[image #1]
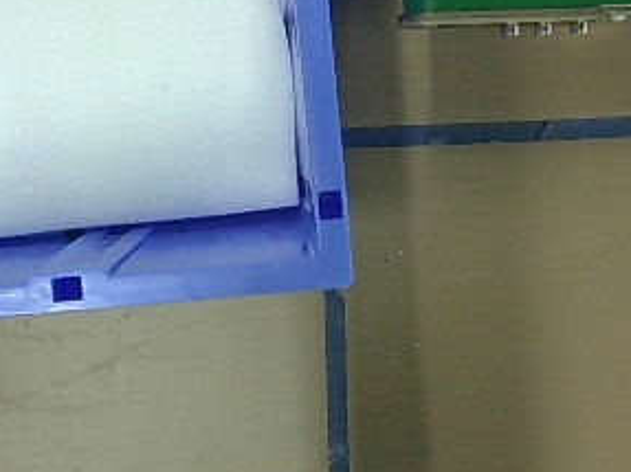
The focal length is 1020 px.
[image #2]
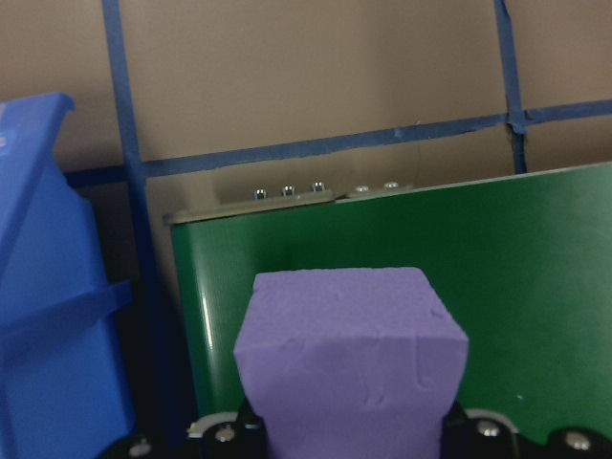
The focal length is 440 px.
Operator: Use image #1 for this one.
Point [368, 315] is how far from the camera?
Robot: The camera is separated from point [368, 315] by 42.4 cm.
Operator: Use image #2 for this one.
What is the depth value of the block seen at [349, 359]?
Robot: The camera is separated from the block seen at [349, 359] by 11.5 cm.
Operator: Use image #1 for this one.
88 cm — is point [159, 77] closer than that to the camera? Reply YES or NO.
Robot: YES
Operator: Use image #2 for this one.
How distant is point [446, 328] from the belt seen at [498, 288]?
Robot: Point [446, 328] lies at a distance from the belt seen at [498, 288] of about 9.7 cm.
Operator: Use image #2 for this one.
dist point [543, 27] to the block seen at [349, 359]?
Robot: The actual distance between point [543, 27] and the block seen at [349, 359] is close to 25.5 cm.
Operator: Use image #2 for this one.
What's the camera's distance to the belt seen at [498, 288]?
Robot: Seen from the camera, the belt seen at [498, 288] lies at a depth of 20.2 cm.
